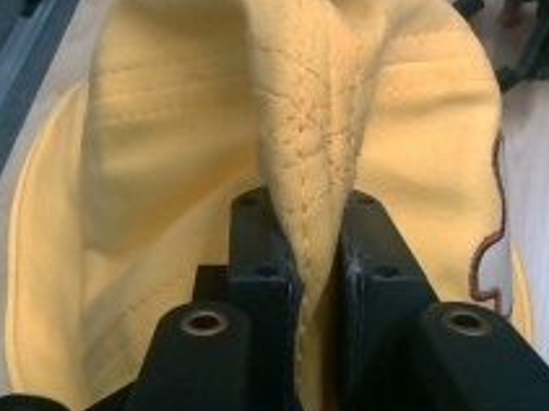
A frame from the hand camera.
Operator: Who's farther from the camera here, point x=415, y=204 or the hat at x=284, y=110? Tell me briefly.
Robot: For point x=415, y=204 versus the hat at x=284, y=110, the deeper object is point x=415, y=204.
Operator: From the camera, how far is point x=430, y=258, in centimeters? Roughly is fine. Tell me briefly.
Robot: Along the camera's viewing axis, point x=430, y=258 is 15cm out.
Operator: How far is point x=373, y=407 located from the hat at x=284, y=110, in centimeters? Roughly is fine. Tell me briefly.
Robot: The distance of point x=373, y=407 from the hat at x=284, y=110 is about 5cm.
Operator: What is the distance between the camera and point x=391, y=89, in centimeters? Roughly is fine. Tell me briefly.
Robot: Point x=391, y=89 lies at roughly 15cm from the camera.
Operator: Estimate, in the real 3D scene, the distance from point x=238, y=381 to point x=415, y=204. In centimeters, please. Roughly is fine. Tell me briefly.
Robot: The distance separating point x=238, y=381 and point x=415, y=204 is roughly 10cm.
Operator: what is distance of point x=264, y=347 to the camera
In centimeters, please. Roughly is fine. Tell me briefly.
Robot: The estimated depth of point x=264, y=347 from the camera is 8cm.
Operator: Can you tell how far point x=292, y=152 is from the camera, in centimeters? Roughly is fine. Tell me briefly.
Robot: The depth of point x=292, y=152 is 9cm.
